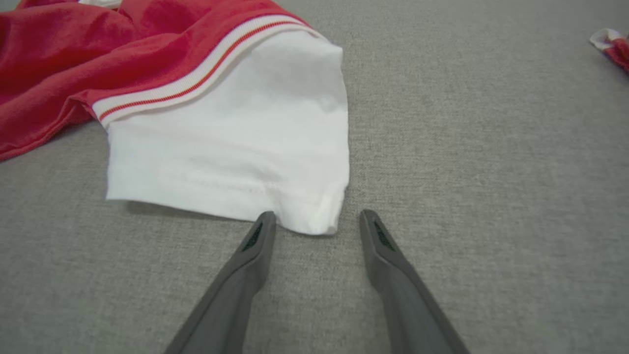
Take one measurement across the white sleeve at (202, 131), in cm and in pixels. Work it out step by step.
True span ≈ 12.4 cm
Opposite edges: (108, 131), (347, 133)
Span in the image = √((347 − 108)² + (133 − 131)²) = 239 px
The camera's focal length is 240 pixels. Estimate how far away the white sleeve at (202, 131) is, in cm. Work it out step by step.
Depth = focal length × true span ÷ span in the image = 240 × 12.4 ÷ 239 = 12.5 cm
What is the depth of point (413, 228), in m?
0.094
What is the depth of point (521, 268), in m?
0.083
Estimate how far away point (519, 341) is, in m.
0.072
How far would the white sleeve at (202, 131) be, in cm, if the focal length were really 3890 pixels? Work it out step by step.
Depth = focal length × true span ÷ span in the image = 3890 × 12.4 ÷ 239 = 201.8 cm
